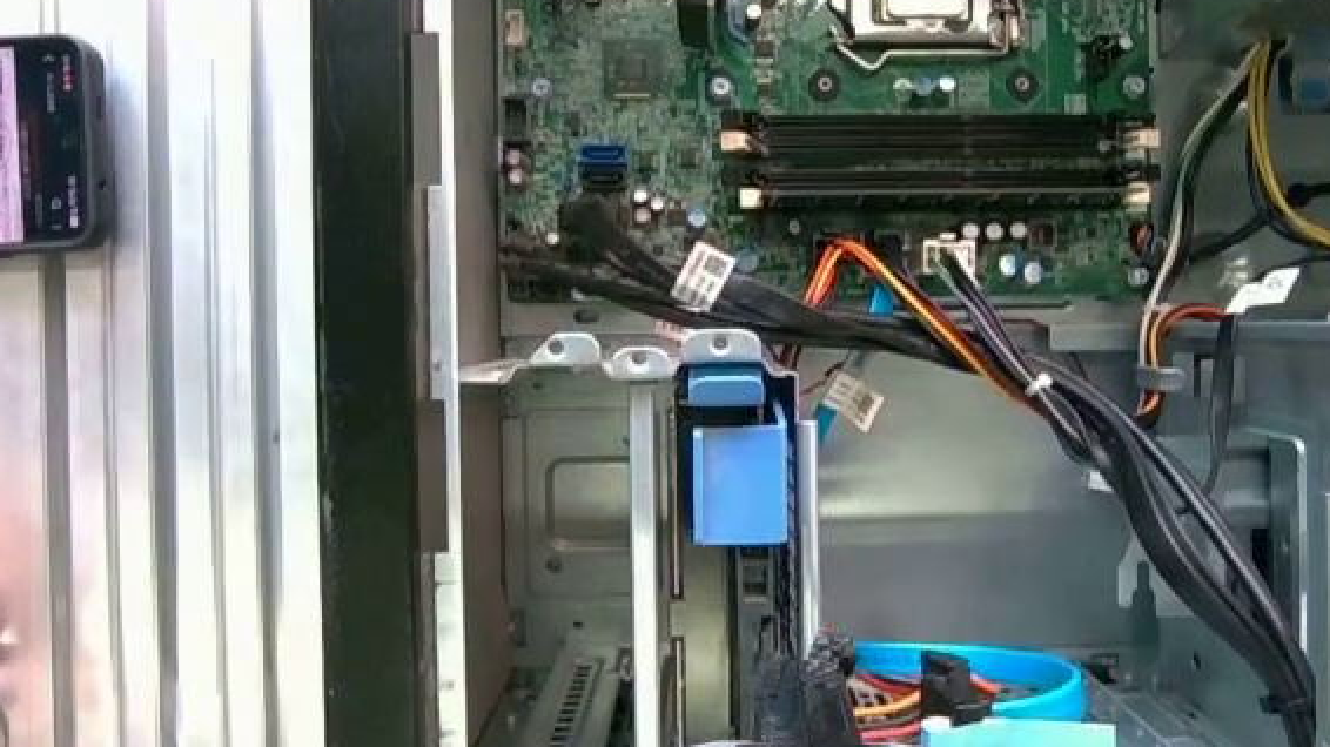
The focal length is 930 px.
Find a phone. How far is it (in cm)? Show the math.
Location: (41, 146)
Endpoints: (51, 36), (51, 250)
Size in pixels = 250 - 36 = 214 px
True size ~ 7.8 cm
Depth = focal length * true size / size in pixels = 930 * 7.8 / 214 = 33.9 cm
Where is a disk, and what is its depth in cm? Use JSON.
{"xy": [736, 463], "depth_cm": 20.6}
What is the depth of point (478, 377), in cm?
20.4
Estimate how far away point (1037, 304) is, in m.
0.357
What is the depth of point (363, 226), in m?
0.185
